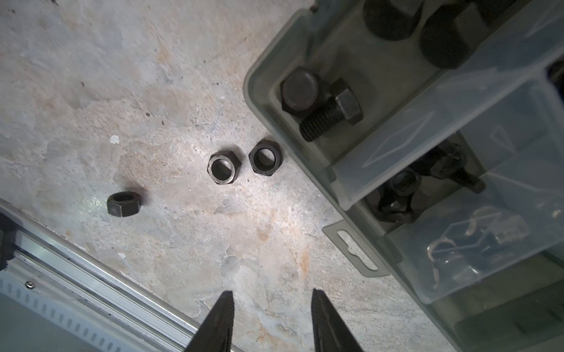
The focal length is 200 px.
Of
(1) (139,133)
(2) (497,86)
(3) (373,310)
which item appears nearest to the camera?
(2) (497,86)

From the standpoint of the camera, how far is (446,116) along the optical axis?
0.265 feet

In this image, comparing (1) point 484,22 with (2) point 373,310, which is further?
(2) point 373,310

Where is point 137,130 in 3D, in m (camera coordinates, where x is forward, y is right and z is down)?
(0.152, -0.104, -0.042)

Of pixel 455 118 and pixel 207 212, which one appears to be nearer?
pixel 455 118

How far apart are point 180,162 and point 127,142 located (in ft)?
0.147

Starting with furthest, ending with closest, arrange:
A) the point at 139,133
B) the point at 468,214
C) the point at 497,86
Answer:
the point at 139,133
the point at 468,214
the point at 497,86

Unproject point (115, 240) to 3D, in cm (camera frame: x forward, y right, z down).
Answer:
(19.5, -15.5, 4.7)

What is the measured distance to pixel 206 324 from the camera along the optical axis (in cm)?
7.2

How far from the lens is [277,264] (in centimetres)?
17.7

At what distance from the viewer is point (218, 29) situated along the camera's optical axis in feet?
0.400

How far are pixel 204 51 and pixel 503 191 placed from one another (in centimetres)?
19.4

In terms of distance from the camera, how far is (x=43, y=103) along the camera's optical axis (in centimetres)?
15.5

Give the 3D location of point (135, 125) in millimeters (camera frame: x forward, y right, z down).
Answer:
(151, -105, -45)

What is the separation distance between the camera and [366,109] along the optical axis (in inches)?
4.88

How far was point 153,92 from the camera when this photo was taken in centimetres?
14.0

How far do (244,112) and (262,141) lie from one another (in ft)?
0.073

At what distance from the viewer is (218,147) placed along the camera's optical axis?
14.7 centimetres

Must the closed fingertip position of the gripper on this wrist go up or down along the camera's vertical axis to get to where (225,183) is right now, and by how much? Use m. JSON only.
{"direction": "up", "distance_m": 0.054}

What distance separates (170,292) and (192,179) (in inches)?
5.02

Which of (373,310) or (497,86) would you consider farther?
(373,310)

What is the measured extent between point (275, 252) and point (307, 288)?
4.6cm

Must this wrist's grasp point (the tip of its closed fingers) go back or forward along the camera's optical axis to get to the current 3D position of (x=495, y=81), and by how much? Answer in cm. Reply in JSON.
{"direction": "back", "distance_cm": 2.0}

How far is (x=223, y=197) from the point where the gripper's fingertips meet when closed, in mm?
89

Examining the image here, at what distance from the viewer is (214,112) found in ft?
0.456

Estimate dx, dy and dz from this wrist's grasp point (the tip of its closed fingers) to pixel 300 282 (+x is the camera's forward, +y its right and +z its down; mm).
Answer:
(86, 26, 30)

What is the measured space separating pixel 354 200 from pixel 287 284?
0.128 meters
